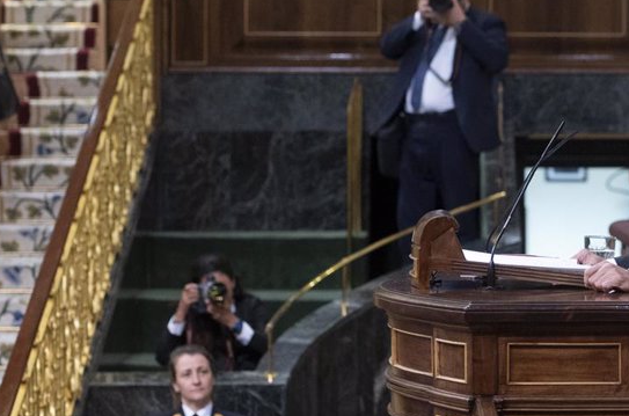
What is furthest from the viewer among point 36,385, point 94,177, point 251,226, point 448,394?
point 251,226

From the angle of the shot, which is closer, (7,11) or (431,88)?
(431,88)

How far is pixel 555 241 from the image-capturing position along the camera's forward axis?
2001cm

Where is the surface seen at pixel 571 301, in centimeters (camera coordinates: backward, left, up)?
(-589, -41, -15)

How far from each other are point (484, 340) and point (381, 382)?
23.3 feet

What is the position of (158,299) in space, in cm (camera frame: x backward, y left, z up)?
(-1399, 59, -34)

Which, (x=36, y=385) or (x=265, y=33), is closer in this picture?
(x=36, y=385)

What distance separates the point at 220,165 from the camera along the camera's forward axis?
16.1 m

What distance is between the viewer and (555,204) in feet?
65.3

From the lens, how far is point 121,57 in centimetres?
1429

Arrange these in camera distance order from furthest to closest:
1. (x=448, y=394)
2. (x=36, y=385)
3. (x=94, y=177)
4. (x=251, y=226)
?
(x=251, y=226) > (x=94, y=177) > (x=36, y=385) > (x=448, y=394)

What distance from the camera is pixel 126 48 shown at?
573 inches

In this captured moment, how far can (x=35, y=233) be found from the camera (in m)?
14.6

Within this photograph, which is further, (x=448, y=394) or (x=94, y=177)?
(x=94, y=177)

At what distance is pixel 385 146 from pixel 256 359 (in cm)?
222

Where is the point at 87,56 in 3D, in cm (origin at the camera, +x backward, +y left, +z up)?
(-1755, 107, 72)

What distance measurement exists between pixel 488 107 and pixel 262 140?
237cm

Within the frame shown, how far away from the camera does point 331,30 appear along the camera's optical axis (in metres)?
16.5

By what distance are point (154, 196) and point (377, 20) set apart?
1.45 meters

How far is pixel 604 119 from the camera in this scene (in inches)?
638

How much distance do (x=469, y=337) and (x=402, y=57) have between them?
28.5ft

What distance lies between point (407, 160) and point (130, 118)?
119 cm

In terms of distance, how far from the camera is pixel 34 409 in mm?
10890
